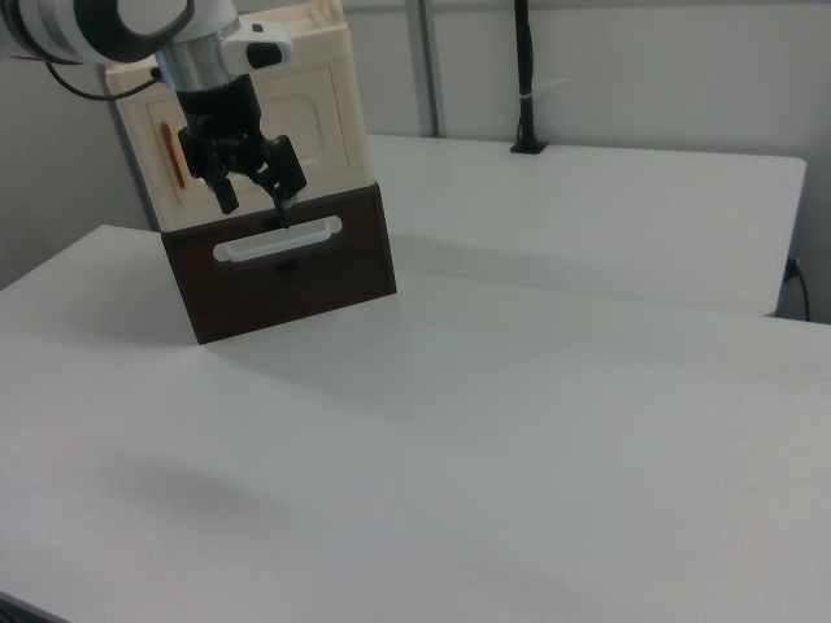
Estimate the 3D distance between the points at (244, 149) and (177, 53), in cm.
11.9
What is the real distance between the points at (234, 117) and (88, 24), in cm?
17.8
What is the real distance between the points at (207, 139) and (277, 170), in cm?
7.6
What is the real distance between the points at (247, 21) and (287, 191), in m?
0.17
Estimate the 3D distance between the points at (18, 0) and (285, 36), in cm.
23.1
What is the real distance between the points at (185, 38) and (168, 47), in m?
0.02
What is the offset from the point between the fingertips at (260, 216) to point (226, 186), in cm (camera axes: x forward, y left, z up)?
0.6, 4.0, 3.5
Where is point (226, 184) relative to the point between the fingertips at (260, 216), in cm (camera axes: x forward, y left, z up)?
0.5, 4.0, 3.6
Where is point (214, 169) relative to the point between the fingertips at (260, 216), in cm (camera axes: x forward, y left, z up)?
-3.8, 4.2, 4.6
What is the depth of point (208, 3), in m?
0.72
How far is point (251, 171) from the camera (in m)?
0.82
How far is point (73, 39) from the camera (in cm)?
64.7
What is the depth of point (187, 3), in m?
0.68
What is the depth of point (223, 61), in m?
0.75
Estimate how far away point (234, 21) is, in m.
0.75
